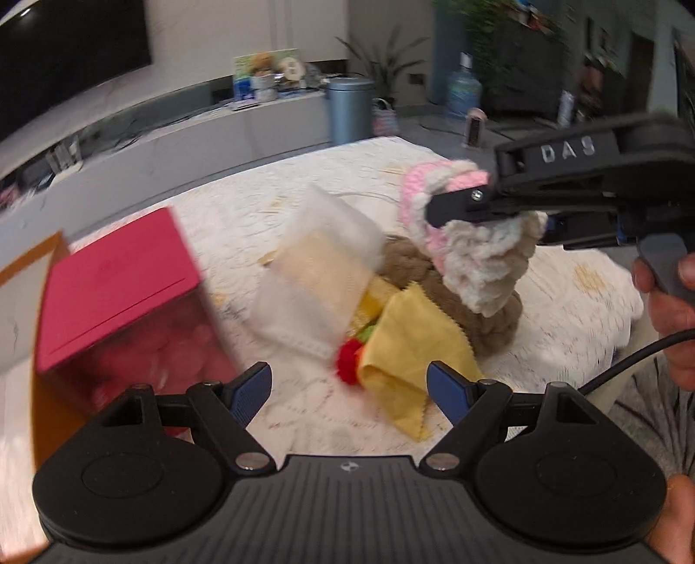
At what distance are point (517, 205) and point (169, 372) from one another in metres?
0.21

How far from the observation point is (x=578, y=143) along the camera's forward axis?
0.08m

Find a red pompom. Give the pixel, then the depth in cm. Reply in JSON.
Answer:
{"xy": [347, 362], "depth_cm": 23.3}

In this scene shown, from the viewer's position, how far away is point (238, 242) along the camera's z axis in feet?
1.24

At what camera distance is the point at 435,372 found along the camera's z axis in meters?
0.12

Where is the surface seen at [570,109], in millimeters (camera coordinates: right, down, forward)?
(2318, -1882, 2370)

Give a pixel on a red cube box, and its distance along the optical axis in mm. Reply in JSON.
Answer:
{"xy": [126, 295], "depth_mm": 154}

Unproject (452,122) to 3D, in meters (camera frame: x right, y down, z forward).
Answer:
(0.791, -1.266, 2.107)

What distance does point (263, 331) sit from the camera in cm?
26.5

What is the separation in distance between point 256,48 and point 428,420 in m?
1.95

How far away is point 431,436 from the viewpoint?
0.685 feet

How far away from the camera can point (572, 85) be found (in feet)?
8.69

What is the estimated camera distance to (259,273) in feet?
1.10

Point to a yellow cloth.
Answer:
(412,342)

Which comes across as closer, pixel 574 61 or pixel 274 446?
pixel 274 446

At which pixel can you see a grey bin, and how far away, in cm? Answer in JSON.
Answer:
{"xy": [349, 109], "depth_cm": 147.3}

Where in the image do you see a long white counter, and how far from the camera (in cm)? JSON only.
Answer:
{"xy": [216, 143], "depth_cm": 142.6}

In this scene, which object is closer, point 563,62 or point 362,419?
point 362,419

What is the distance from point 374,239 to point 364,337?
0.10m

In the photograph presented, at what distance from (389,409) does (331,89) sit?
166.6cm

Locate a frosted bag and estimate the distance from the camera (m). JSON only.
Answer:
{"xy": [321, 268], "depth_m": 0.275}

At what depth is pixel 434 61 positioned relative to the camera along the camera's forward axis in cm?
196.0

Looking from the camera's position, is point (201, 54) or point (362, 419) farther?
point (201, 54)
